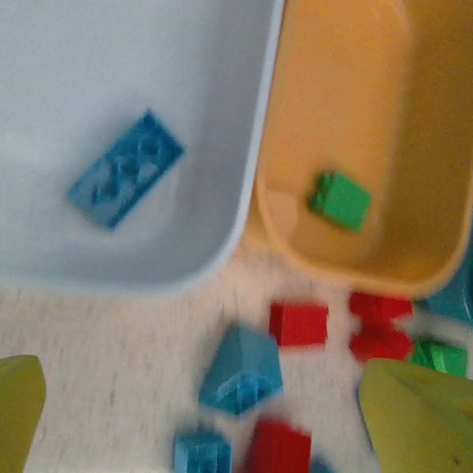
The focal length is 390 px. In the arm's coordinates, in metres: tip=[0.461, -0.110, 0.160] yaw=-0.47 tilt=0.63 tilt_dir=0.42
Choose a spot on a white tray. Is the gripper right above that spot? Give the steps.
White tray: at (6, 94)
Going straight down, the gripper lands at: (100, 293)
Error right in the image ≈ -0.051 m
Error up in the image ≈ 0.109 m
Image right, in the arm's axes = (cos(yaw), sin(yaw)) = (cos(-0.47), sin(-0.47)) = (0.892, -0.453)
Image up, in the arm's axes = (-sin(yaw), cos(yaw)) = (0.453, 0.892)
Move = error right × image right + error up × image up = -0.051 × (0.892, -0.453) + 0.109 × (0.453, 0.892) = (0.004, 0.120) m
Target = tip + move = (0.461, -0.110) + (0.004, 0.120) = (0.465, 0.010) m
Distance to move = √(0.004² + 0.120²) = 0.120 m
Lined up (within 0.02 m)? 0.120 ≥ 0.02, so no
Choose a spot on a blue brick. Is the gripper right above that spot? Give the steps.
Blue brick: at (122, 176)
Going straight down, the gripper lands at: (100, 293)
Error right in the image ≈ 0.007 m
Error up in the image ≈ 0.065 m
Image right, in the arm's axes = (cos(yaw), sin(yaw)) = (cos(-0.47), sin(-0.47)) = (0.892, -0.453)
Image up, in the arm's axes = (-sin(yaw), cos(yaw)) = (0.453, 0.892)
Move = error right × image right + error up × image up = 0.007 × (0.892, -0.453) + 0.065 × (0.453, 0.892) = (0.036, 0.055) m
Target = tip + move = (0.461, -0.110) + (0.036, 0.055) = (0.497, -0.055) m
Distance to move = √(0.036² + 0.055²) = 0.066 m
Lined up (within 0.02 m)? 0.066 ≥ 0.02, so no
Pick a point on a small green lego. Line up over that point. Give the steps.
Small green lego: at (339, 199)
Going straight down, the gripper lands at: (100, 293)
Error right in the image ≈ 0.159 m
Error up in the image ≈ 0.060 m
Image right, in the arm's axes = (cos(yaw), sin(yaw)) = (cos(-0.47), sin(-0.47)) = (0.892, -0.453)
Image up, in the arm's axes = (-sin(yaw), cos(yaw)) = (0.453, 0.892)
Move = error right × image right + error up × image up = 0.159 × (0.892, -0.453) + 0.060 × (0.453, 0.892) = (0.169, -0.019) m
Target = tip + move = (0.461, -0.110) + (0.169, -0.019) = (0.630, -0.129) m
Distance to move = √(0.169² + (-0.019)²) = 0.170 m
Lined up to begin with (within 0.02 m)? 0.170 ≥ 0.02, so no
